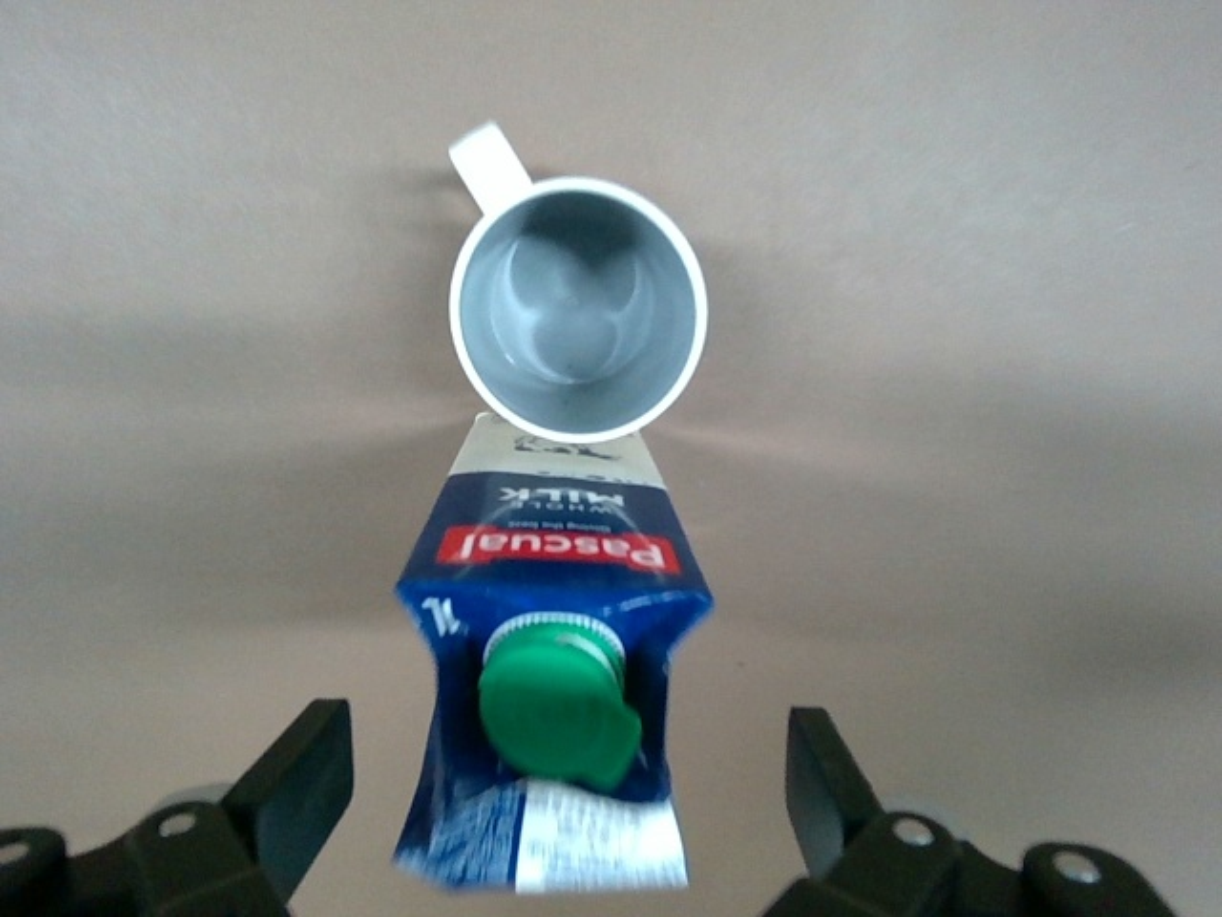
the green cap aperture needed = 3.5 cm
lens-to-milk distance = 17.7 cm
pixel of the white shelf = not in view
